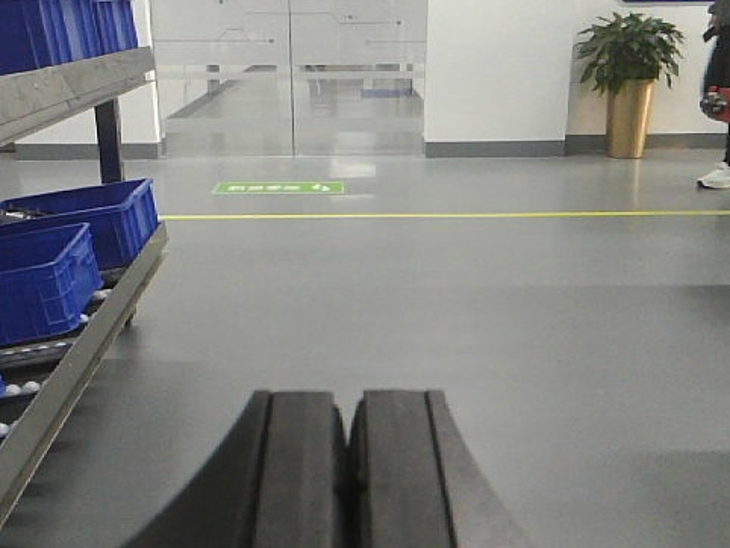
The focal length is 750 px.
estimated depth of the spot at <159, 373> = 7 feet
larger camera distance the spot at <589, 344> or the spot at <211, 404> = the spot at <589, 344>
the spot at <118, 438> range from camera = 6 feet
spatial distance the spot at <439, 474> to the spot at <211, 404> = 6 feet
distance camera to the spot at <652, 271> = 10 feet
